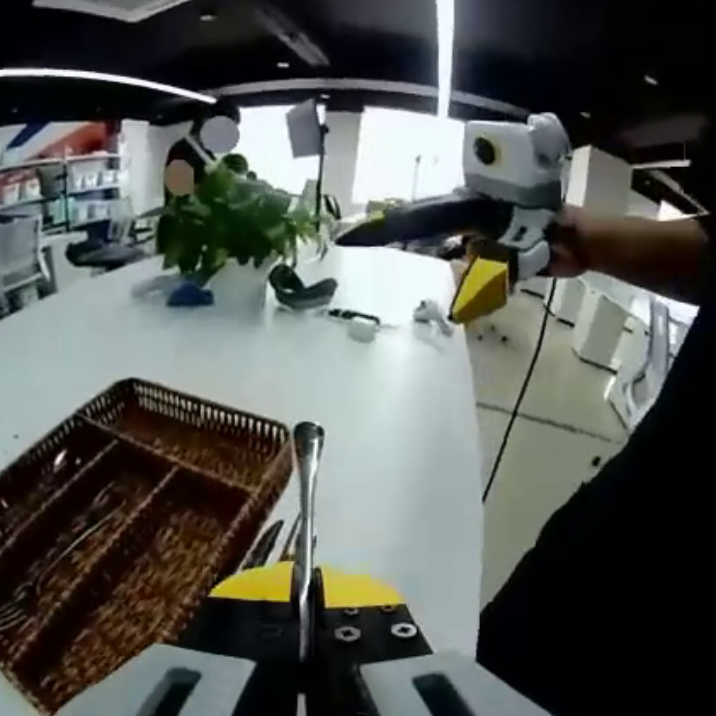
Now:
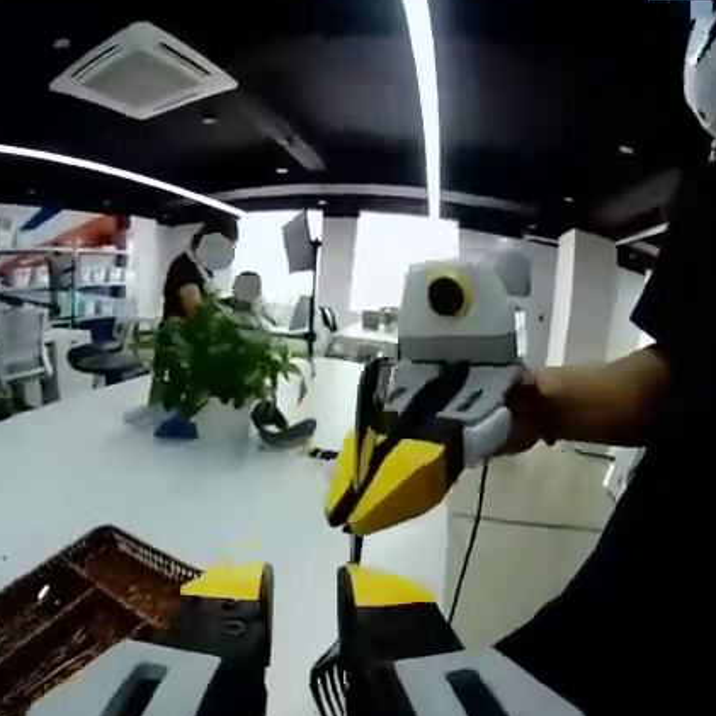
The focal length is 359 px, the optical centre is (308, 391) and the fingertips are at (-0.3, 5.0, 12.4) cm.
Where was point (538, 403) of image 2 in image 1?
[573, 242]
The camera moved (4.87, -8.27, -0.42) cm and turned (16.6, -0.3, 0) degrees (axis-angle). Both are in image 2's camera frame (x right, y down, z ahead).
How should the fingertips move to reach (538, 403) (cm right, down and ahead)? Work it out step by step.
Match in image 1: (573, 242)
Lens distortion: too large to triangulate
Estimated depth: about 22.5 cm
Right of the camera: about 16.8 cm
Down from the camera: about 0.9 cm
Offset = (right, down, depth) - fingertips = (16.8, 0.9, 22.5) - (-0.3, 5.0, 12.4) = (17.1, -4.1, 10.1) cm
Between the fingers? no
